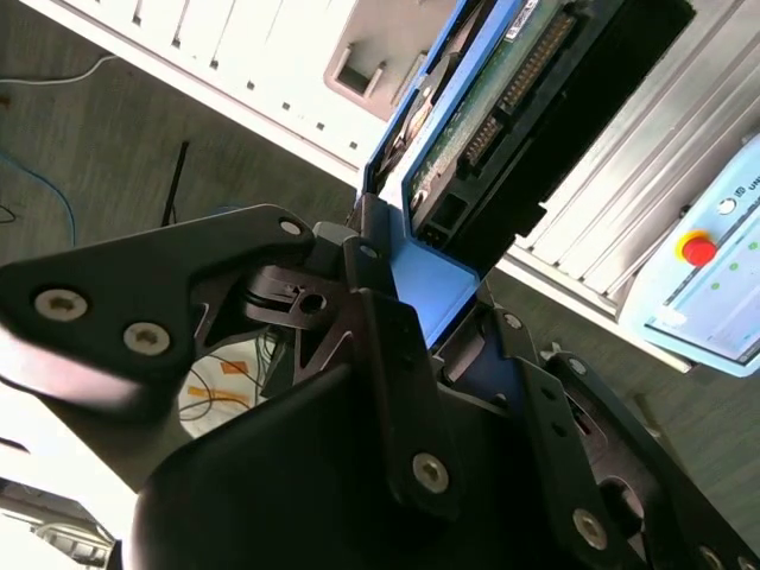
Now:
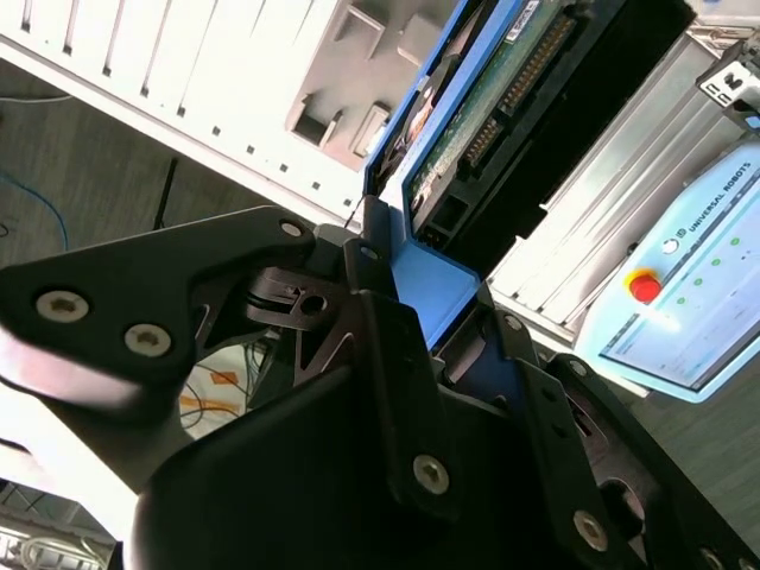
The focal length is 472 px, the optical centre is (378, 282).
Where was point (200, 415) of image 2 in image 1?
[209, 405]
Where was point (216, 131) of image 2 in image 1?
[250, 85]
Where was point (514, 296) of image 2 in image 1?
[556, 264]
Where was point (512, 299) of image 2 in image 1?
[554, 268]
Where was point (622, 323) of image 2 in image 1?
[671, 291]
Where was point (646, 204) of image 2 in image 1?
[699, 165]
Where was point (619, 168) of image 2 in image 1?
[672, 125]
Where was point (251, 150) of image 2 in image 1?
[286, 106]
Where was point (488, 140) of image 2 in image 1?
moved
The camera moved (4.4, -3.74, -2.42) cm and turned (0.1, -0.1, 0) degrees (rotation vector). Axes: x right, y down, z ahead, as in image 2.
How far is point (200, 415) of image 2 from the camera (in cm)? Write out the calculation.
Same point in image 1: (209, 405)
Lens distortion: small
Without the rotation = (209, 405) rotated by (-0.1, 0.1, 0) degrees = (210, 406)
Shift in x = 210 - 200 = 10 px
Pixels from centre = 210 - 378 = -168 px
Depth = (focal length * move right - pixels from centre * move ahead) / shift = (472 * 4.4 - (-168) * (-2.42)) / 10 = (2076.8 - 406.56) / 10 = 1670.24 / 10 = 167.0 cm
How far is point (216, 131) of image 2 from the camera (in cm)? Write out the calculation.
Same point in image 1: (250, 85)
Lens distortion: small
Without the rotation = (250, 85) rotated by (-0.1, 0.1, 0) degrees = (251, 86)
Shift in y = 86 - 131 = -45 px
Pixels from centre = 86 - 282 = -196 px
Depth = (focal length * move down - pixels from centre * move ahead) / shift = (472 * (-3.74) - (-196) * (-2.42)) / (-45) = (-1765.28 - 474.32) / (-45) = -2239.6 / (-45) = 49.8 cm
